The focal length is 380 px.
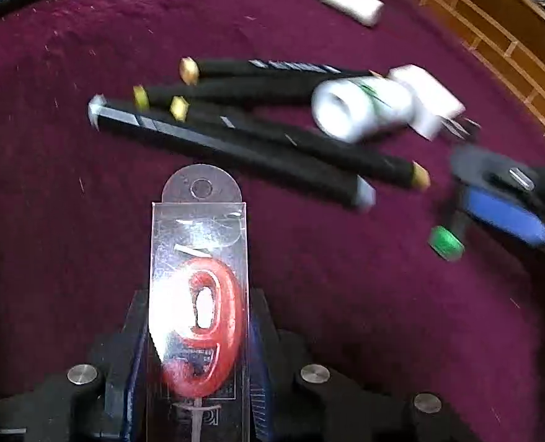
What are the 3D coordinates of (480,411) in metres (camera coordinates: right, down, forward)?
(0.112, 0.096, 0.156)

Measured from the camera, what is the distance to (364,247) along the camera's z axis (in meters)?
0.188

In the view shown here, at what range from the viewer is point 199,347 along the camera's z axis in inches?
4.03

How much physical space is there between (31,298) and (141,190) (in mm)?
70

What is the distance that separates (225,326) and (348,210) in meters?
0.113

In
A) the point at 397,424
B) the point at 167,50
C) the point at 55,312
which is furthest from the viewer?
the point at 167,50

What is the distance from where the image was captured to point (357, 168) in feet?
0.684

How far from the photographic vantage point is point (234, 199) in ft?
0.410

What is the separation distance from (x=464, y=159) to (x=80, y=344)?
194 mm

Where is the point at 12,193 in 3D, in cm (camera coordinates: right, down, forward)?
(-11.8, -1.2, 14.3)

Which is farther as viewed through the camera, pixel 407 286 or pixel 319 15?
pixel 319 15

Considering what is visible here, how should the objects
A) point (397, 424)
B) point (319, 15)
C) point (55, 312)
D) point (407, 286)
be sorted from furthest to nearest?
point (319, 15)
point (407, 286)
point (55, 312)
point (397, 424)

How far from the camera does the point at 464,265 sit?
0.674 ft

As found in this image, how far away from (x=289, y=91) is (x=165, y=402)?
186mm

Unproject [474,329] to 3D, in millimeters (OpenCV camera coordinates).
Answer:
(114, 59, 183)

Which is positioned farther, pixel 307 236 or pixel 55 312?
pixel 307 236

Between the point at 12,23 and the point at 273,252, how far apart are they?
25.6 centimetres

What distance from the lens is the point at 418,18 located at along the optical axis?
1.382ft

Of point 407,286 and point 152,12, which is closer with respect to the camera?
point 407,286

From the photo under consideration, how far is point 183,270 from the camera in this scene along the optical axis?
0.366ft

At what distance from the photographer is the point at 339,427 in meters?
0.067

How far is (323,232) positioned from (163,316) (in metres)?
0.100

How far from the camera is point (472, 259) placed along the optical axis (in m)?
0.210
